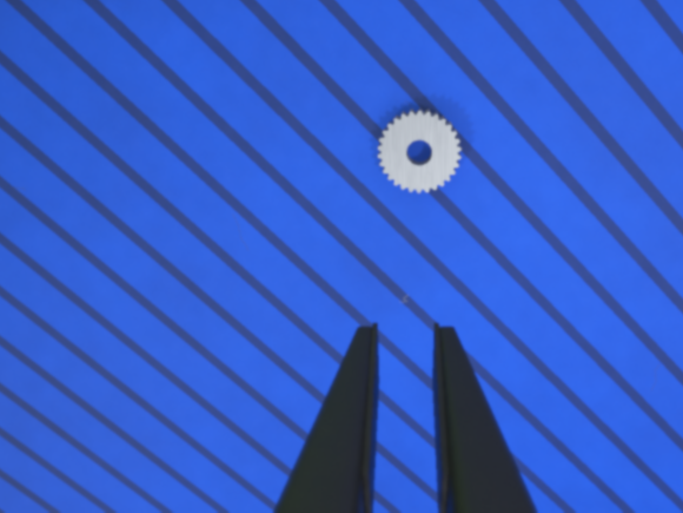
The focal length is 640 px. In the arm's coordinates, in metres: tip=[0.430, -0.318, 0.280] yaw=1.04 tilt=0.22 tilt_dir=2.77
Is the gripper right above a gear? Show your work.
Gear: pixel (419, 131)
Spot straight below the gripper: (420, 140)
Offset right in the image: about 0.000 m
Offset up in the image: about 0.006 m
Image right, in the arm's axes = (cos(yaw), sin(yaw)) = (cos(1.04), sin(1.04)) = (0.506, 0.862)
Image up, in the arm's axes = (-sin(yaw), cos(yaw)) = (-0.862, 0.506)
Move = offset right * image right + offset up * image up = 0.000 * (0.506, 0.862) + 0.006 * (-0.862, 0.506) = (-0.005, 0.003) m
Goal = tip + move = (0.430, -0.318) + (-0.005, 0.003) = (0.425, -0.315) m
Length of the move = sqrt((-0.005)^2 + 0.003^2) = 0.006 m
Lined up (within 0.02 m)? 0.006 < 0.02, so yes
